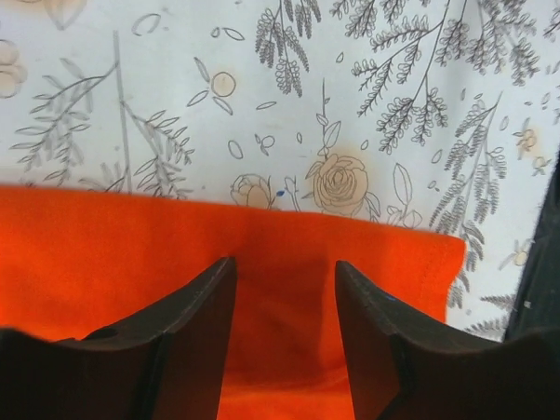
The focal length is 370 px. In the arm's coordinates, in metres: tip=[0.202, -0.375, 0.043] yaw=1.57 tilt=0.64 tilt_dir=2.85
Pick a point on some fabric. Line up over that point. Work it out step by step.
Fabric: at (85, 259)
Spot straight below the gripper: (279, 257)
Offset right in the picture ≈ -0.077 m
Offset up in the picture ≈ 0.006 m
Picture right, in the arm's axes = (cos(yaw), sin(yaw)) = (cos(1.57), sin(1.57)) = (0.001, 1.000)
Picture up, in the arm's axes = (-sin(yaw), cos(yaw)) = (-1.000, 0.001)
Move = offset right × picture right + offset up × picture up = -0.077 × (0.001, 1.000) + 0.006 × (-1.000, 0.001) = (-0.006, -0.077) m
New position = tip + move = (0.202, -0.375) + (-0.006, -0.077) = (0.196, -0.452) m
Distance to move = √((-0.006)² + (-0.077)²) = 0.077 m
Lined up before the move (within 0.02 m)? 0.077 ≥ 0.02, so no
